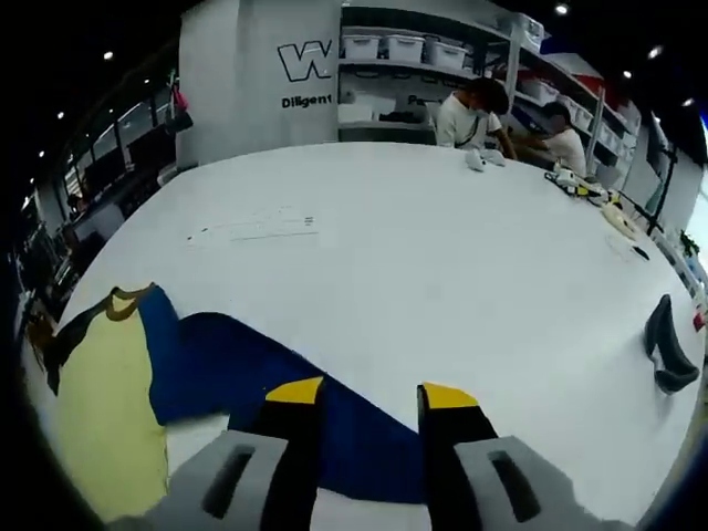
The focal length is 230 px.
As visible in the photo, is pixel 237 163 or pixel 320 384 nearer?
pixel 320 384

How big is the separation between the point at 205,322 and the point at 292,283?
0.353 ft

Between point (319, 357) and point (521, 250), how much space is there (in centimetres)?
32.9

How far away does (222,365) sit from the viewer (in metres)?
0.164

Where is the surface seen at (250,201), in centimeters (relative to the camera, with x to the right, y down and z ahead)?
(-23.4, -15.1, 40.9)

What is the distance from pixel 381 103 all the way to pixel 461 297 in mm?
2059

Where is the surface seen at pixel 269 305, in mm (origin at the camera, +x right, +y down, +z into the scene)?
(-103, 31, 230)

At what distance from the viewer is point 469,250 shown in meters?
0.302

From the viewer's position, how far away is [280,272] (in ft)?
0.872

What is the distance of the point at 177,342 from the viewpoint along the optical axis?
17.6cm

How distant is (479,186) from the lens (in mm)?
490

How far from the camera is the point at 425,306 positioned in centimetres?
23.2

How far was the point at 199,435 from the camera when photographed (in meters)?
0.124

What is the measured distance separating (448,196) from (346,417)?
42.4 centimetres

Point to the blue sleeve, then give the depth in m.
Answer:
(254,371), 0.166 m

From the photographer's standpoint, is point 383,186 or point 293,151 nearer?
point 383,186

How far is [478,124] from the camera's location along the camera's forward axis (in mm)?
1059

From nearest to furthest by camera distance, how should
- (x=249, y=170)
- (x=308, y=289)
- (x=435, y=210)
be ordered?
(x=308, y=289) → (x=435, y=210) → (x=249, y=170)
